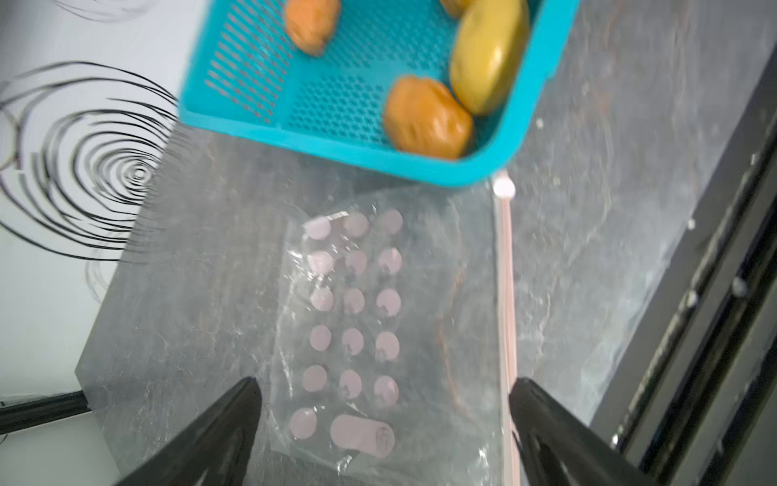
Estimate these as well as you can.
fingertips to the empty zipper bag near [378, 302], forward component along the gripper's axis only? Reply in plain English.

Only counting the approach direction, the empty zipper bag near [378, 302] is forward of the fingertip plane by 154 mm.

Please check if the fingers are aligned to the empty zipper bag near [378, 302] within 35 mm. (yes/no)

no

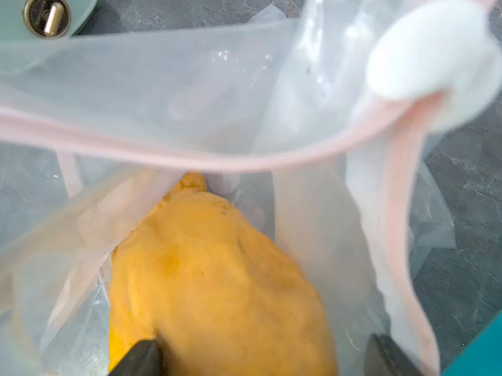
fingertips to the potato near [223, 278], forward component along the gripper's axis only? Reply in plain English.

Only counting the approach direction, the potato near [223, 278] is forward of the fingertip plane by 6 mm.

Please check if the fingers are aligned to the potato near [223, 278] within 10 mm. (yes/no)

no

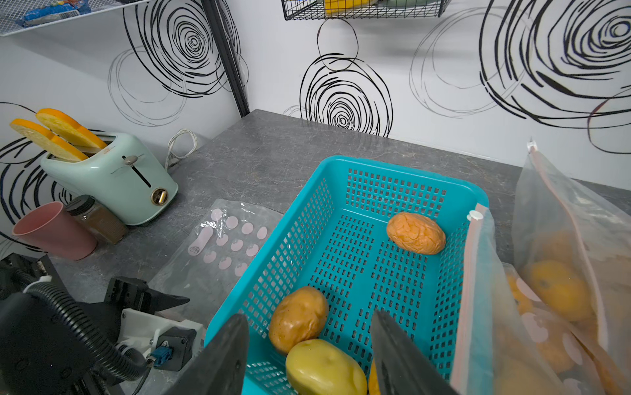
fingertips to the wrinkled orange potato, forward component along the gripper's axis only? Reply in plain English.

Only counting the approach direction, the wrinkled orange potato is forward of the fingertip plane by 230 mm.

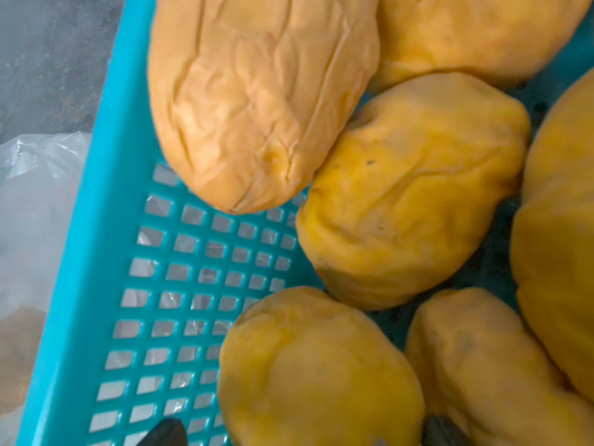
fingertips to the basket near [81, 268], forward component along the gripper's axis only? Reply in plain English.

Only counting the approach direction, the basket near [81, 268] is forward of the fingertip plane by 28 mm.

